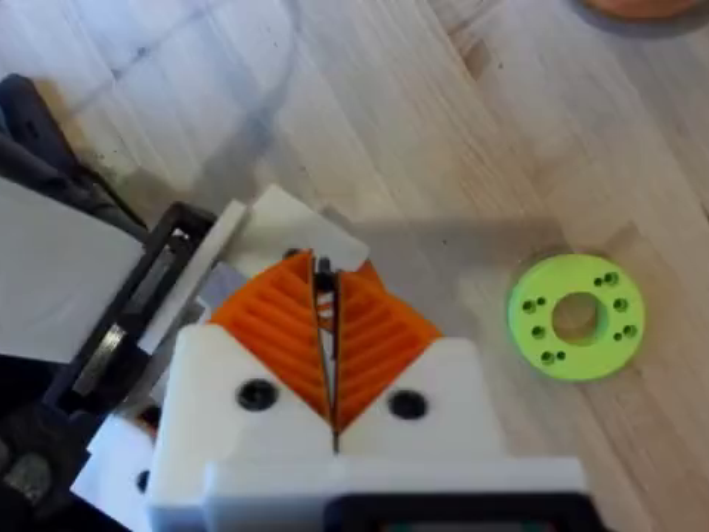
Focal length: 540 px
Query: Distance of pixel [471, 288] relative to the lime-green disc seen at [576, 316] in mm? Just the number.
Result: 75
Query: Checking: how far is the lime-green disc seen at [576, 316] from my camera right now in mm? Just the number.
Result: 397
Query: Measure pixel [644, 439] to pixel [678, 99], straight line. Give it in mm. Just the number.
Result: 243
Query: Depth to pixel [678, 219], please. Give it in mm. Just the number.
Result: 393
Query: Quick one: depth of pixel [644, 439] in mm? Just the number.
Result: 407
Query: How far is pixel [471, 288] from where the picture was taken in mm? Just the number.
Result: 403
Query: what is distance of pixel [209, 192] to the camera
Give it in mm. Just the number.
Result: 407
